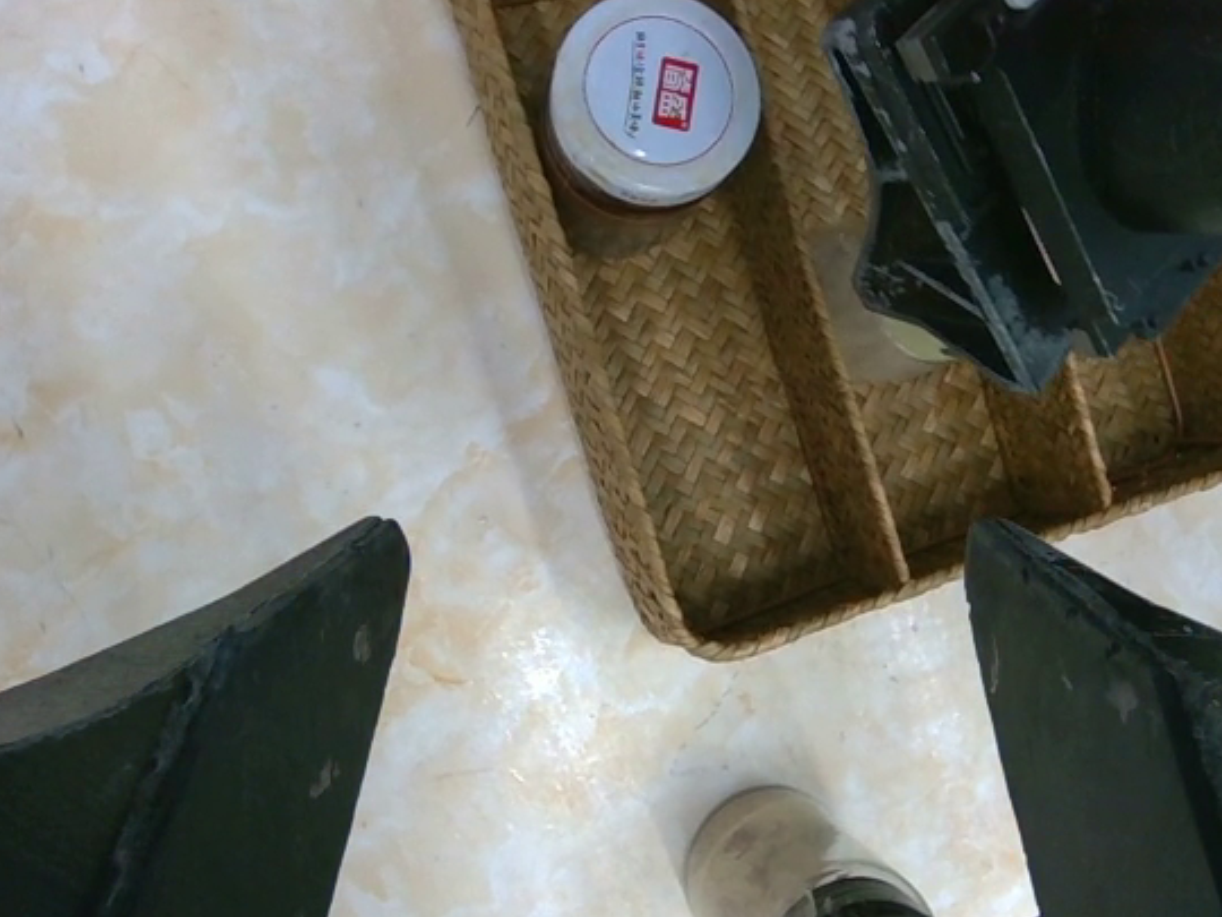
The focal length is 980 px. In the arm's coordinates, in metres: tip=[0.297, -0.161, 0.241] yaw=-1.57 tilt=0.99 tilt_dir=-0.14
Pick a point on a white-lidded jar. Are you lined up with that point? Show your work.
White-lidded jar: pixel (655, 75)
Spot straight below the gripper: (554, 525)
Offset right in the image ≈ 0.017 m
Offset up in the image ≈ 0.130 m
Image right, in the arm's axes = (cos(yaw), sin(yaw)) = (cos(-1.57), sin(-1.57)) = (0.001, -1.000)
Image up, in the arm's axes = (-sin(yaw), cos(yaw)) = (1.000, 0.001)
Move = offset right × image right + offset up × image up = 0.017 × (0.001, -1.000) + 0.130 × (1.000, 0.001) = (0.130, -0.017) m
Target = tip + move = (0.297, -0.161) + (0.130, -0.017) = (0.427, -0.178) m
Distance to move = √(0.130² + (-0.017)²) = 0.131 m
Lined up (within 0.02 m)? 0.131 ≥ 0.02, so no
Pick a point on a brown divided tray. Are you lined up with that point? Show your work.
Brown divided tray: pixel (795, 487)
Spot straight below the gripper: (554, 525)
Offset right in the image ≈ 0.095 m
Offset up in the image ≈ 0.015 m
Image right, in the arm's axes = (cos(yaw), sin(yaw)) = (cos(-1.57), sin(-1.57)) = (0.001, -1.000)
Image up, in the arm's axes = (-sin(yaw), cos(yaw)) = (1.000, 0.001)
Move = offset right × image right + offset up × image up = 0.095 × (0.001, -1.000) + 0.015 × (1.000, 0.001) = (0.015, -0.095) m
Target = tip + move = (0.297, -0.161) + (0.015, -0.095) = (0.312, -0.256) m
Distance to move = √(0.015² + (-0.095)²) = 0.096 m
Lined up (within 0.02 m)? 0.096 ≥ 0.02, so no
